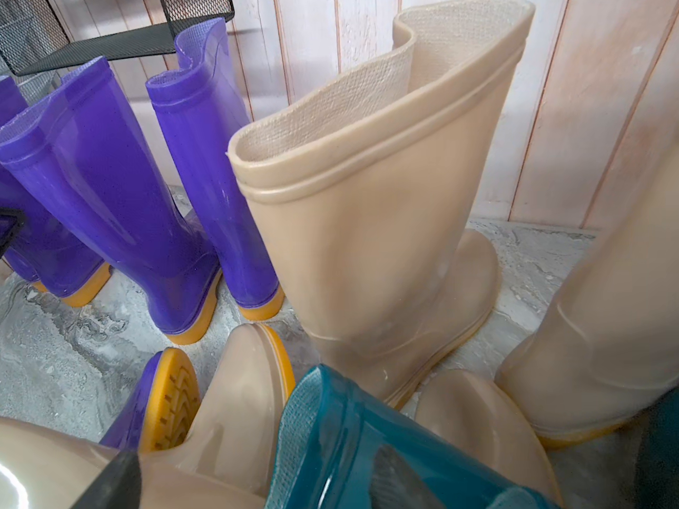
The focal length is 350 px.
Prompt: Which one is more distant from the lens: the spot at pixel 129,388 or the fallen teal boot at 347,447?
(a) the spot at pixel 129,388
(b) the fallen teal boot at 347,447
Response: (a) the spot at pixel 129,388

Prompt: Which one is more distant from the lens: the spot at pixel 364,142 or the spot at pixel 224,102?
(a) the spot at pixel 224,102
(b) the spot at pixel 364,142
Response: (a) the spot at pixel 224,102

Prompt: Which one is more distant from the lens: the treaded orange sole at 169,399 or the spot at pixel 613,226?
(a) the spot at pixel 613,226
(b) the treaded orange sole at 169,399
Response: (b) the treaded orange sole at 169,399

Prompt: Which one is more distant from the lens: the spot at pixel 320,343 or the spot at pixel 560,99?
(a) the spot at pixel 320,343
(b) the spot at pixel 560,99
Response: (b) the spot at pixel 560,99

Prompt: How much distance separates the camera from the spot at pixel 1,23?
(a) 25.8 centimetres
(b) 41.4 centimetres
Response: (b) 41.4 centimetres

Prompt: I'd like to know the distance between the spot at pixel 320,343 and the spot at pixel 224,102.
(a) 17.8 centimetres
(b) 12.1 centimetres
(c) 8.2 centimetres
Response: (a) 17.8 centimetres

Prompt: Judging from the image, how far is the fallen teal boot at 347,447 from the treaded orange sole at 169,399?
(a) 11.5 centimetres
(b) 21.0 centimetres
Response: (b) 21.0 centimetres

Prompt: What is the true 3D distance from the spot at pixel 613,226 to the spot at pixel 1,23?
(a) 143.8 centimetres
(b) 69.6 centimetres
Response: (b) 69.6 centimetres

